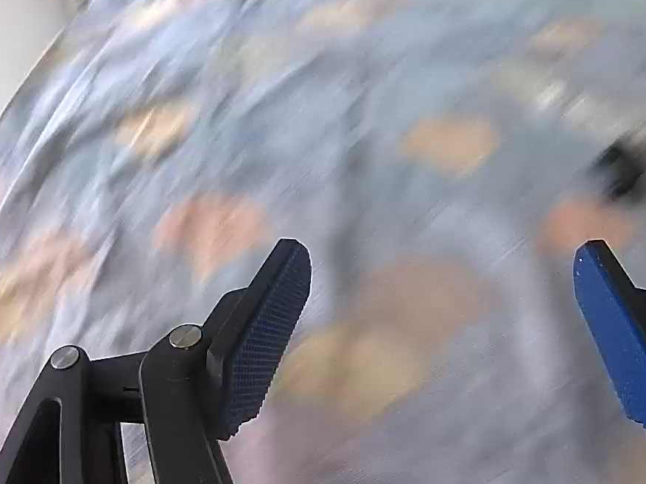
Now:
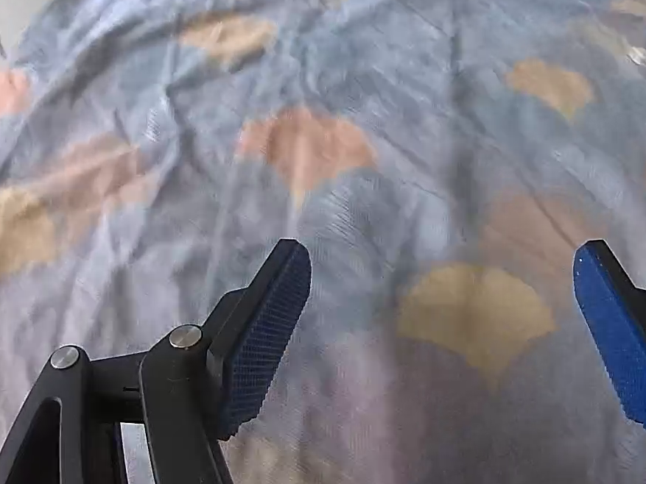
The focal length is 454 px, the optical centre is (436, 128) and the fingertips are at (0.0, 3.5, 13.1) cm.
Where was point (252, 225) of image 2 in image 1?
[164, 306]
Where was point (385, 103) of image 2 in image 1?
[283, 182]
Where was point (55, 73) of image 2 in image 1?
[17, 174]
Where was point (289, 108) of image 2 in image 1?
[200, 195]
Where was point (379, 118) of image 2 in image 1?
[275, 198]
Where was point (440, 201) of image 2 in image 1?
[320, 276]
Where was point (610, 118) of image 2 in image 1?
[507, 170]
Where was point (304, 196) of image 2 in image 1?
[204, 279]
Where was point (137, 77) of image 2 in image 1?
[81, 173]
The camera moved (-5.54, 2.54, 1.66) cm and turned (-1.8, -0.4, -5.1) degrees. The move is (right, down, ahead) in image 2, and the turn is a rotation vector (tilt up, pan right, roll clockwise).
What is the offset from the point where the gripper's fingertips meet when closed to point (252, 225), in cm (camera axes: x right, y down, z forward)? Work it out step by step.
Same point in image 1: (164, 306)
Lens distortion: too large to triangulate
Depth by eye: about 14.2 cm
Right of the camera: about -6.2 cm
Down from the camera: about 3.3 cm
Offset = (right, down, depth) - fingertips = (-6.2, 3.3, 14.2) - (0.0, 3.5, 13.1) = (-6.2, -0.2, 1.1) cm
Between the fingers? no
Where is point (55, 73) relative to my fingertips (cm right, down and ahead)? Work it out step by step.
Same point in image 1: (17, 174)
Lens distortion: too large to triangulate
Depth by eye: about 15.8 cm
Right of the camera: about -18.2 cm
Down from the camera: about -2.6 cm
Offset = (right, down, depth) - fingertips = (-18.2, -2.6, 15.8) - (0.0, 3.5, 13.1) = (-18.2, -6.1, 2.7) cm
Between the fingers? no
